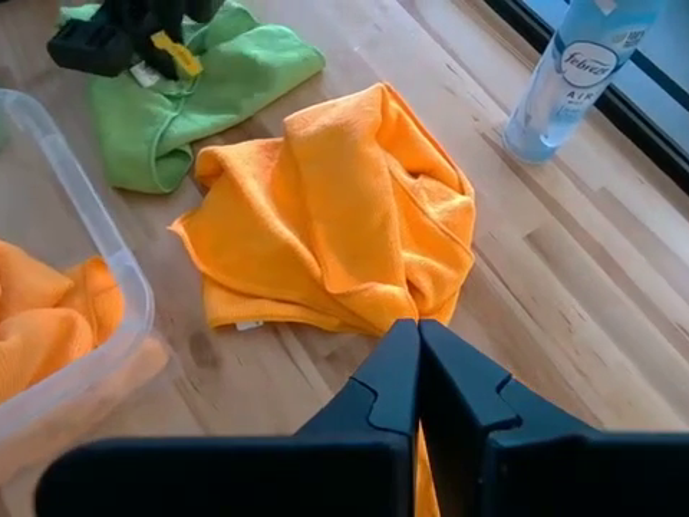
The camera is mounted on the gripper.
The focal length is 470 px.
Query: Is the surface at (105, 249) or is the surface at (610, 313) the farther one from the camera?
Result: surface at (610, 313)
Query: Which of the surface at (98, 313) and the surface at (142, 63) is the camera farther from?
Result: surface at (142, 63)
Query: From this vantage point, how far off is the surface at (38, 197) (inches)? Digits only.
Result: 16.6
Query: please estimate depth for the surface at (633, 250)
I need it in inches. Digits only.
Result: 16.8
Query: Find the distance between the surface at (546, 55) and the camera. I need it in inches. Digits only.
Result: 14.7
